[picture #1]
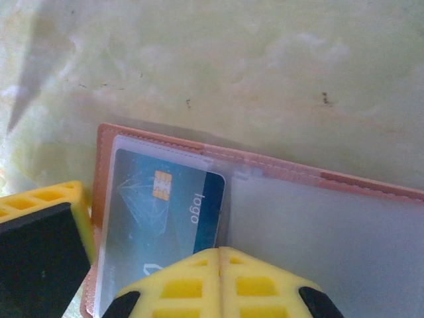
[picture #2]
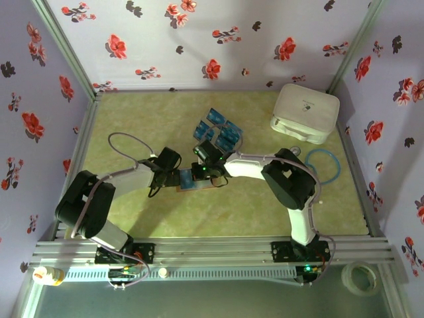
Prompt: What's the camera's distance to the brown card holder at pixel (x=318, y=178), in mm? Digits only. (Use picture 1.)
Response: 86

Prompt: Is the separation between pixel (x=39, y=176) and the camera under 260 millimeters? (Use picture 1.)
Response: yes

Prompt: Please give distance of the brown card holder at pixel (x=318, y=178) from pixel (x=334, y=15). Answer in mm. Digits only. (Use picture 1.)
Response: 53

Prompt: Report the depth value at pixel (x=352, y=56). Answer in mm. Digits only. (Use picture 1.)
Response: 80

